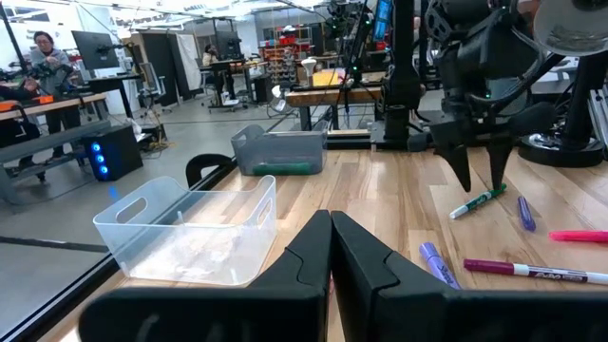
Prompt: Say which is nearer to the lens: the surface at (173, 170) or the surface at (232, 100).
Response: The surface at (173, 170)

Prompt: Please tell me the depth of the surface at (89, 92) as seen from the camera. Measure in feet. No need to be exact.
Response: 11 feet

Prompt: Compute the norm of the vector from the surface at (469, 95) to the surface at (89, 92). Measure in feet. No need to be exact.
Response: 13 feet

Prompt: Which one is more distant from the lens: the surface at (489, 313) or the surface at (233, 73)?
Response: The surface at (233, 73)

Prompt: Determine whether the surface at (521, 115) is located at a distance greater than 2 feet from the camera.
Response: No

